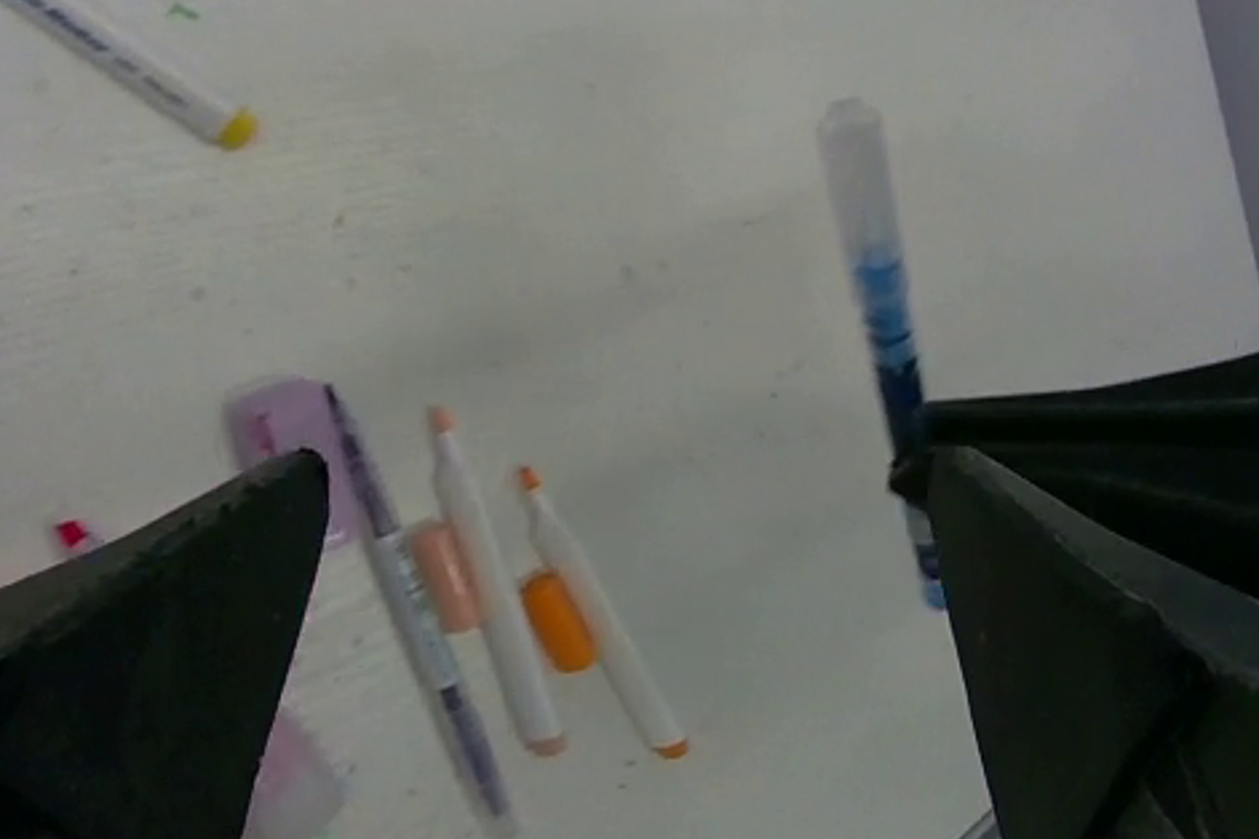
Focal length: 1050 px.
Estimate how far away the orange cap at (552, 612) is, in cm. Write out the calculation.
Physical size ~ 3.4 cm
Edge pixels: (533, 574), (581, 670)
Apparent size = sqrt((581 - 533)**2 + (670 - 574)**2) = 107 px
Distance from the camera = focal length * physical size / apparent size = 1050 * 3.4 / 107 = 33.4 cm
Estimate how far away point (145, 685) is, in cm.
9.4
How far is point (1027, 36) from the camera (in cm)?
52.1
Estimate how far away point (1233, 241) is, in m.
0.638
